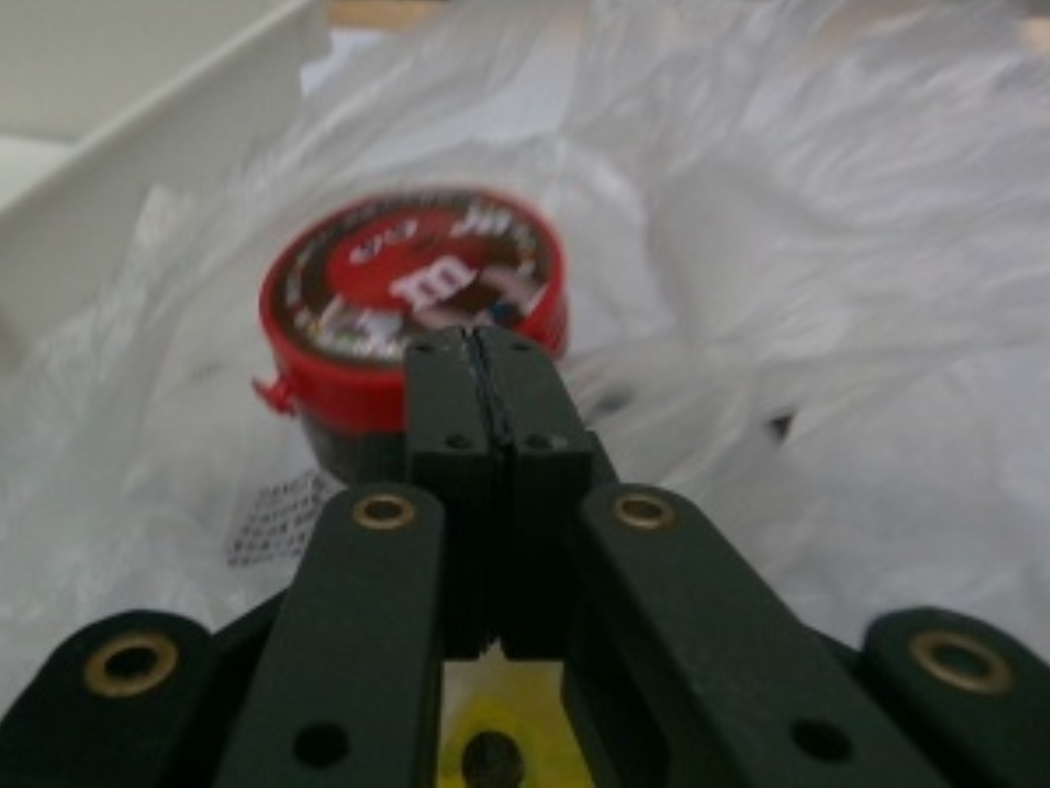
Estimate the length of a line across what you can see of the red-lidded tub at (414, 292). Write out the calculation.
True size: about 7.0 cm
Opposite edges: (267, 402), (543, 218)
Apparent size = sqrt((543 - 267)^2 + (402 - 218)^2) = 332 px
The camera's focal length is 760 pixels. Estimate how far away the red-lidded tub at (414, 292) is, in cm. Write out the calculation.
Depth = focal length * true size / apparent size = 760 * 7.0 / 332 = 16.0 cm
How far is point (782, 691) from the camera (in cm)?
5.2
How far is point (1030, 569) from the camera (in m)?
0.16
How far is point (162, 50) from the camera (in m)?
0.34
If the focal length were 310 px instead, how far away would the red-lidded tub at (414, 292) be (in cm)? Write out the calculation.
Depth = focal length * true size / apparent size = 310 * 7.0 / 332 = 6.5 cm
